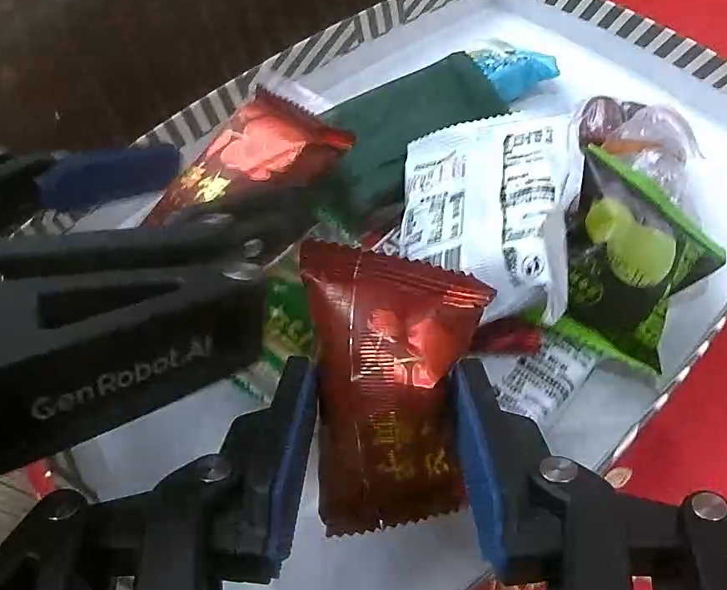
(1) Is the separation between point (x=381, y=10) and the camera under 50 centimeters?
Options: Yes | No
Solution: Yes
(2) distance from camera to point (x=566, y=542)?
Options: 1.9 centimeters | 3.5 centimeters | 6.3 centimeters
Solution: 6.3 centimeters
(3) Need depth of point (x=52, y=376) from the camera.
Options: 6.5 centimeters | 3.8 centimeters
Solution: 6.5 centimeters
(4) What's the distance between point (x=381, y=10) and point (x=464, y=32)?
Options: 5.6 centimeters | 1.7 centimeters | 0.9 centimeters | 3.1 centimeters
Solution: 5.6 centimeters
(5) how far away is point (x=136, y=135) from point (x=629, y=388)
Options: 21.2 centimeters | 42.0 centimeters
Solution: 42.0 centimeters
